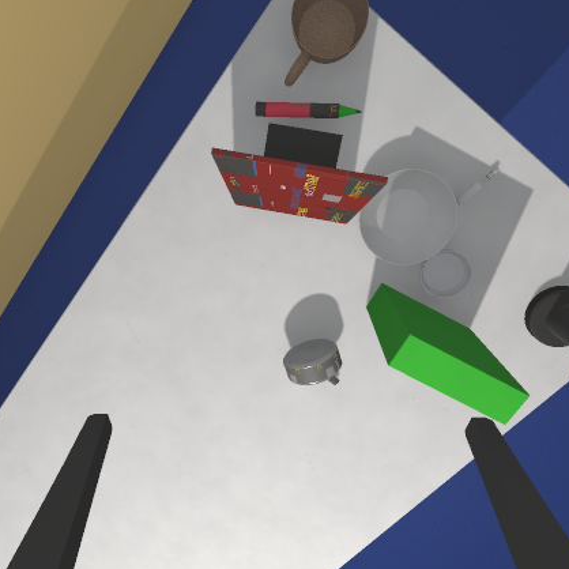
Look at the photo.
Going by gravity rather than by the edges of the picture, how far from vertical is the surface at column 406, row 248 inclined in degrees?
50°
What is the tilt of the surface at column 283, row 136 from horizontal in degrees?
0°
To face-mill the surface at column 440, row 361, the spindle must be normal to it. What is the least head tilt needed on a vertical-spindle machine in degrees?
0°
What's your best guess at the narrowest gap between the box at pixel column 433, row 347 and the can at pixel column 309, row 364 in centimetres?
6.5 centimeters
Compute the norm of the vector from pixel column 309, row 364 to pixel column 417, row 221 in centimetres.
25.4 centimeters
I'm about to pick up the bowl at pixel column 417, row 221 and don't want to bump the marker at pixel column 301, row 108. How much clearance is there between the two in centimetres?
9.0 centimeters
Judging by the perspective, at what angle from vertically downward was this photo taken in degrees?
17°
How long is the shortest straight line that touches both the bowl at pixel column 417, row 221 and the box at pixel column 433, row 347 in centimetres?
3.9 centimeters
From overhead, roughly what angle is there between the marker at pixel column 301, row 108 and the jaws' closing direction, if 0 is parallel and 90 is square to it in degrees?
1°
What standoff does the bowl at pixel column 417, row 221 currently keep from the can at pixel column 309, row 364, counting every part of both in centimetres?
14.3 centimeters
